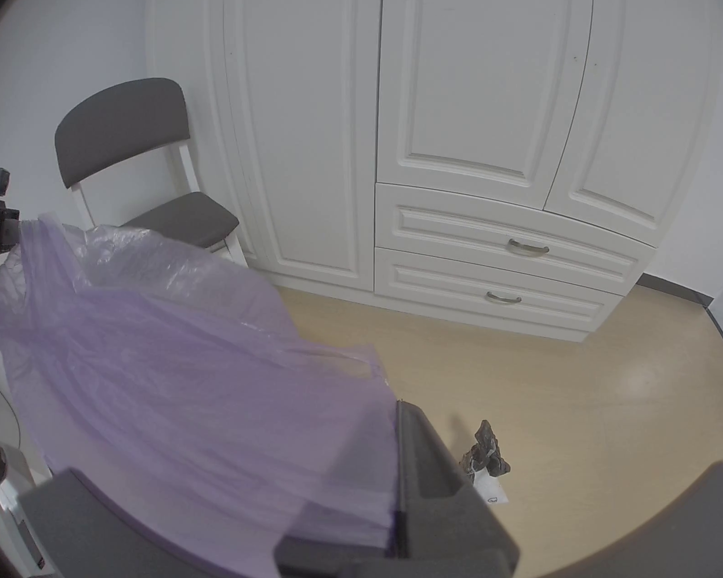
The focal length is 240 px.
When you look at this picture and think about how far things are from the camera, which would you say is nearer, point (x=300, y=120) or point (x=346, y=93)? Point (x=346, y=93)
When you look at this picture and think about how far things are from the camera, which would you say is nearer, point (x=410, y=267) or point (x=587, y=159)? Point (x=587, y=159)
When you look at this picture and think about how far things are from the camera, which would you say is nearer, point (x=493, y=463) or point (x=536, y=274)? Point (x=493, y=463)
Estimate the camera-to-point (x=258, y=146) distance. Roughly 54.6 cm
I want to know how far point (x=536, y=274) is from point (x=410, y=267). Roughly 35.7 cm
